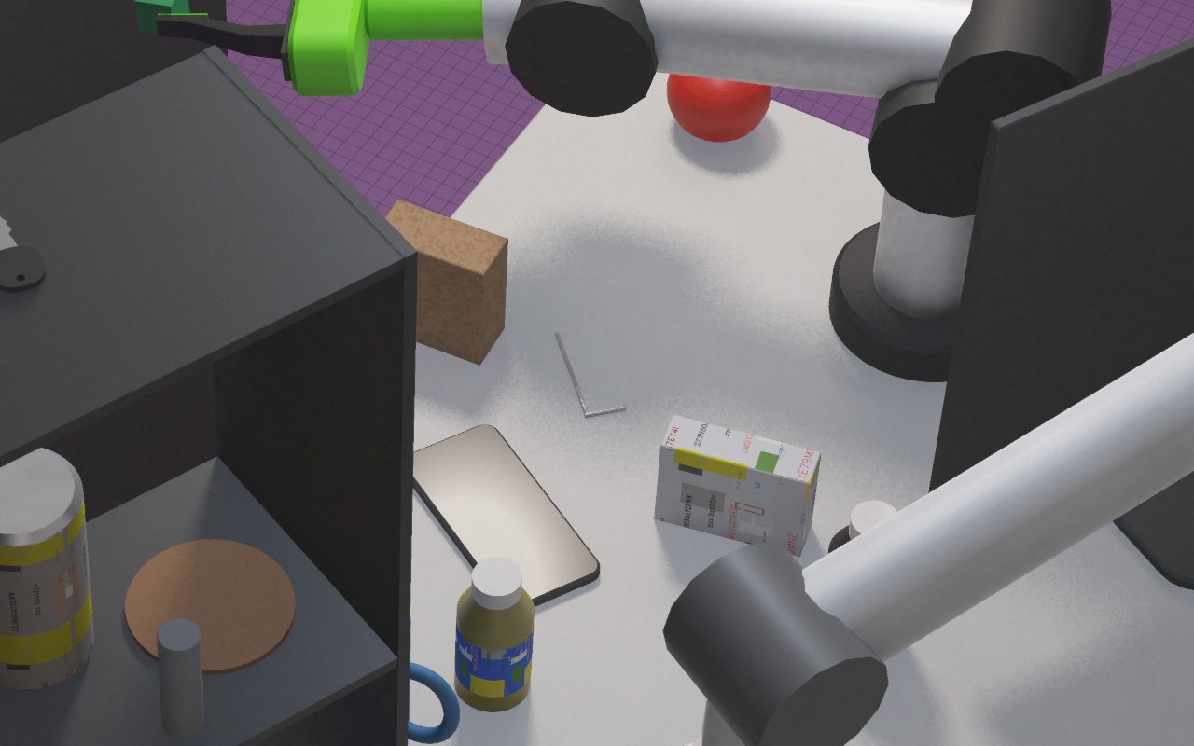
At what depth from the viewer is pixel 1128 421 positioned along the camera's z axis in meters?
2.033

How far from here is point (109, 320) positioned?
5.767 feet

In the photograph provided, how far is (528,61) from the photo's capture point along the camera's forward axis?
249.9 centimetres

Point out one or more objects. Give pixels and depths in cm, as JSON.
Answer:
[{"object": "box", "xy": [736, 485], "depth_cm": 243.3}, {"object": "phone", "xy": [501, 512], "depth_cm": 246.8}]

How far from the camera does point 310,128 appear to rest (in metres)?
4.071

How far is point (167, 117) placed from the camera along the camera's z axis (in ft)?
6.068

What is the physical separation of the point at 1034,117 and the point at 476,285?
491mm

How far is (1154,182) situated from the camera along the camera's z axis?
2261 mm

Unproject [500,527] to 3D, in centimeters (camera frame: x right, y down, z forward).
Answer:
(-6.1, 9.7, 245.9)

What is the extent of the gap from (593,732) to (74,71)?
733mm

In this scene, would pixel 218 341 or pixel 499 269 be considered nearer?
pixel 218 341

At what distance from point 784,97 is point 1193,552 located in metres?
1.726

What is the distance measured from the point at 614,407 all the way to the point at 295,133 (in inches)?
28.54

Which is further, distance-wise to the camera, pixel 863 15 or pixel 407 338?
pixel 863 15

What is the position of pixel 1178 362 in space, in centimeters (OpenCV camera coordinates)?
(30.7, -0.6, 205.3)

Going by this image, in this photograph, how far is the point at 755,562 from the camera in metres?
1.993

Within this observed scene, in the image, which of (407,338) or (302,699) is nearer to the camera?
(407,338)

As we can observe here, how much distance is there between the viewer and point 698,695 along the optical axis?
7.827 feet
